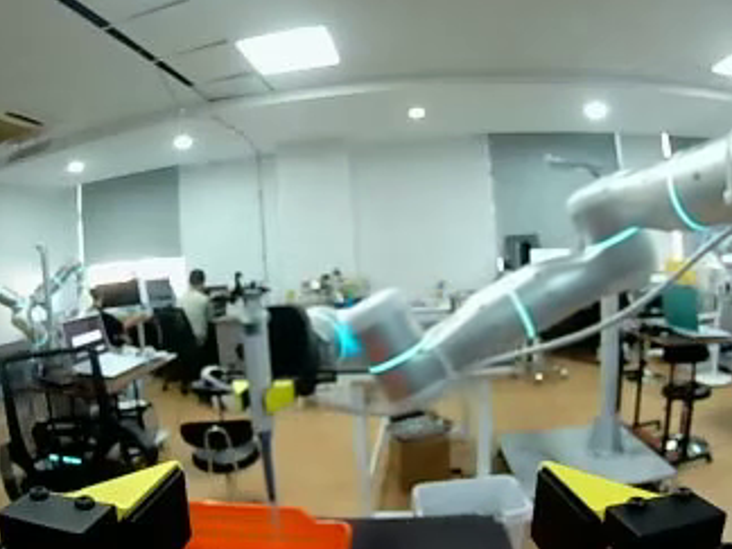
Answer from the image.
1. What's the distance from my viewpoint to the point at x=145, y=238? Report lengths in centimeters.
Depth: 553.3cm.
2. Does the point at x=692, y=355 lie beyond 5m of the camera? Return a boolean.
false
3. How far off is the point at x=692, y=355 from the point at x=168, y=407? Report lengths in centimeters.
Roughly 391.7cm.
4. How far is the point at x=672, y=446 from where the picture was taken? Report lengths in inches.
85.6in, roughly.
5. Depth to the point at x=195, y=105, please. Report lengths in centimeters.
The point at x=195, y=105 sits about 375.5cm away.
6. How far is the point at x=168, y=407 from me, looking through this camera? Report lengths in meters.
Approximately 3.762m.
